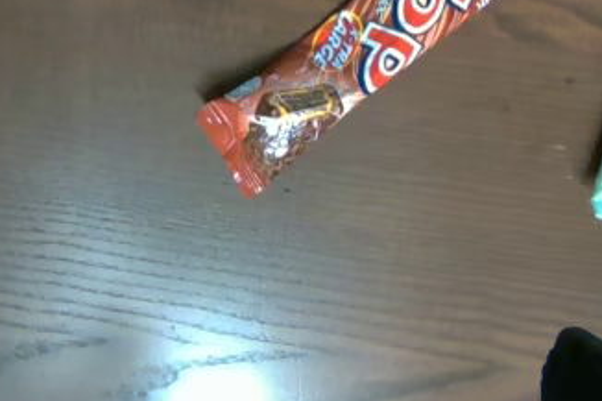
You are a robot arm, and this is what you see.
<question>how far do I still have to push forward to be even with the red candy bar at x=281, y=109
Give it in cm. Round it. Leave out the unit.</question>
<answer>19</answer>
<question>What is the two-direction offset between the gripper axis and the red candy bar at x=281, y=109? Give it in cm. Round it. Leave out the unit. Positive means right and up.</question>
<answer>1, -4</answer>
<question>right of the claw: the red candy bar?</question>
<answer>yes</answer>
